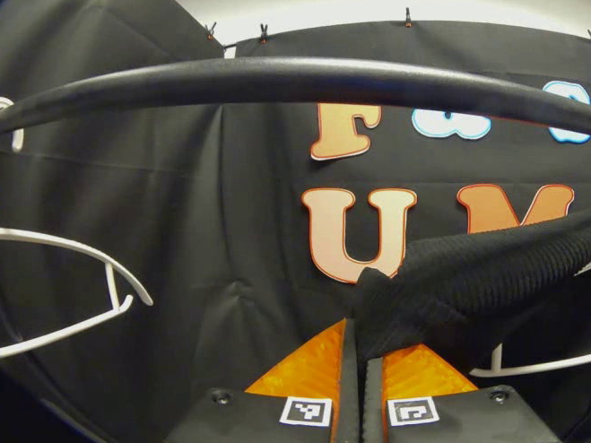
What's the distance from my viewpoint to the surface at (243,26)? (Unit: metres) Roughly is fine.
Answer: 1.06 metres
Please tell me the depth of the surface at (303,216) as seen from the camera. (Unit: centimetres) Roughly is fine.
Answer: 87 centimetres
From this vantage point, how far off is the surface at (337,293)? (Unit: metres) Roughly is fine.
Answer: 0.83 metres
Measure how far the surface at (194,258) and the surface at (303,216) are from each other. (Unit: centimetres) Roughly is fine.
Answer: 35 centimetres
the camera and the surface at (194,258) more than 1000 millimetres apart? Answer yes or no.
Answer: No
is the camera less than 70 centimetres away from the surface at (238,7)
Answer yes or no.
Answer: No
